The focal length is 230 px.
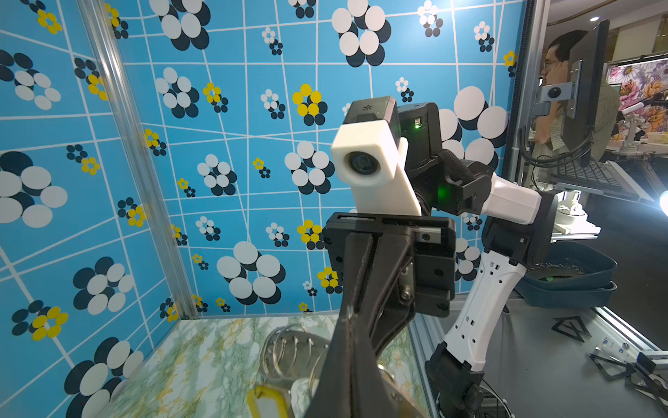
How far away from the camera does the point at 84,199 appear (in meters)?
0.514

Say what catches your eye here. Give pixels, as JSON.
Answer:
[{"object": "yellow tag", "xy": [267, 401]}, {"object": "ring", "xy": [289, 347]}]

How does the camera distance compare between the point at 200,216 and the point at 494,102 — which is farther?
the point at 200,216

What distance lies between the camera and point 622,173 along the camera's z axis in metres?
0.625

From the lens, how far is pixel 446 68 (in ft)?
1.903

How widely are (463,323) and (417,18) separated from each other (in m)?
0.622

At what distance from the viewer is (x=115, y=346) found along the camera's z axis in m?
0.571

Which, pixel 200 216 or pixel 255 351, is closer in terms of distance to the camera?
pixel 255 351

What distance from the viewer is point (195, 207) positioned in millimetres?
692

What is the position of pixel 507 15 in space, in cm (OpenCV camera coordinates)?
(37.3, -39.3, 54.8)

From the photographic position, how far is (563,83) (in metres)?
0.542

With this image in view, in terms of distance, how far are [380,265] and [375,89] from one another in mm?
534

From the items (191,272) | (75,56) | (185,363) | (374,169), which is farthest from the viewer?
(191,272)

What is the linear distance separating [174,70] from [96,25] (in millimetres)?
162

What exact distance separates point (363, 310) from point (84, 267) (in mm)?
708

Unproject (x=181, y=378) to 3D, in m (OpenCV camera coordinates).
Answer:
(-0.409, 0.420, 0.569)

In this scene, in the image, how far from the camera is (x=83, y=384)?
50.8cm

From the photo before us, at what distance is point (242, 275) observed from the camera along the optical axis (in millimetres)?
763
